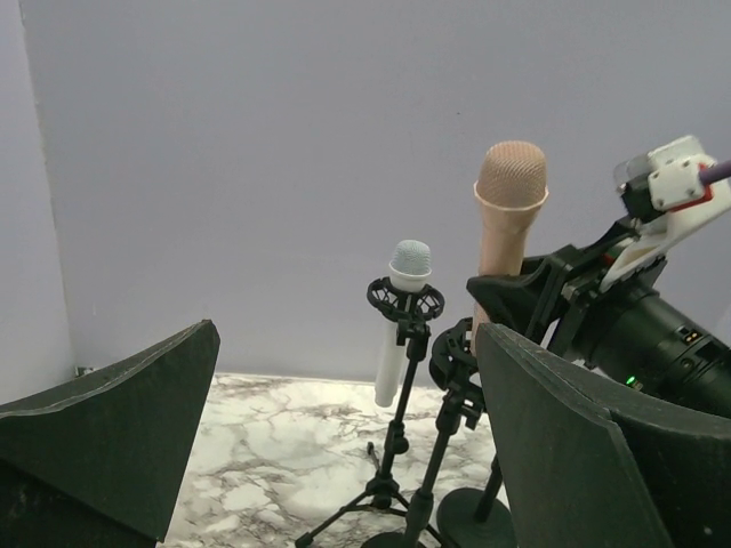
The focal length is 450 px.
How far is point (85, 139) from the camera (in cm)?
61.6
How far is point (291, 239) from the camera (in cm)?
71.4
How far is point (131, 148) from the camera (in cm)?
62.9
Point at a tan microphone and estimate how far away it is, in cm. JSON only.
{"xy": [509, 223], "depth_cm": 30.4}
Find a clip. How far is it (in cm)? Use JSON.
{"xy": [451, 356], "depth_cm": 43.0}
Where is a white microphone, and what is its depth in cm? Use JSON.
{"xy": [391, 360], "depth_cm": 56.4}
